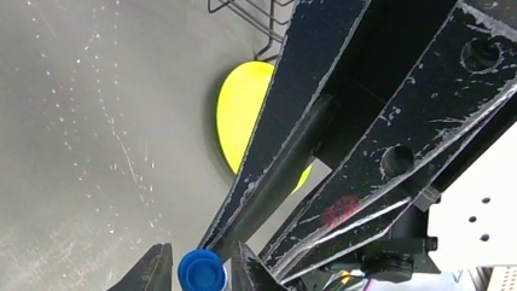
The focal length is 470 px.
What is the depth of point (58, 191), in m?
0.380
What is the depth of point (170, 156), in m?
0.454
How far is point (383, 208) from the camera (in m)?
0.161
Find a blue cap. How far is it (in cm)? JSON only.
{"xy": [203, 275], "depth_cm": 13.0}
